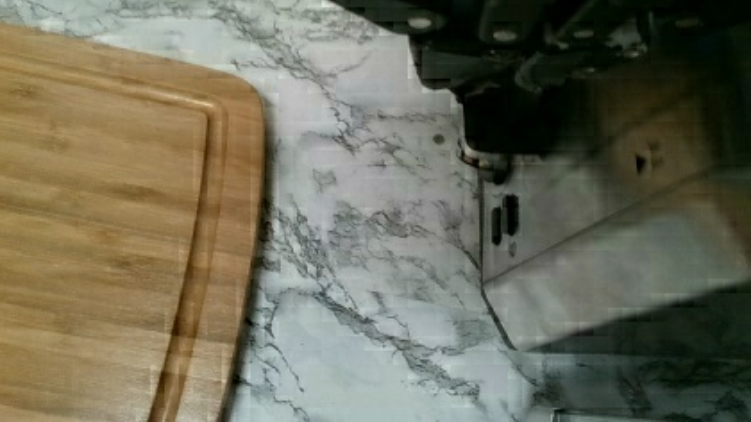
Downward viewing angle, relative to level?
~71°.
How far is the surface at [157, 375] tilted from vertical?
~89°.
